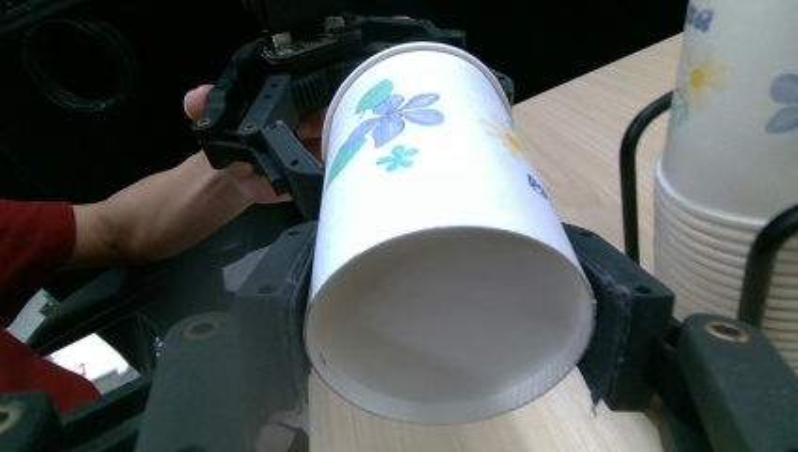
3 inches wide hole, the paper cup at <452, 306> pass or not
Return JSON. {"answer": true}
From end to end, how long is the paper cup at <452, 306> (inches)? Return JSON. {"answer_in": 3.4}
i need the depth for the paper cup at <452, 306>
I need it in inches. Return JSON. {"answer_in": 2.5}
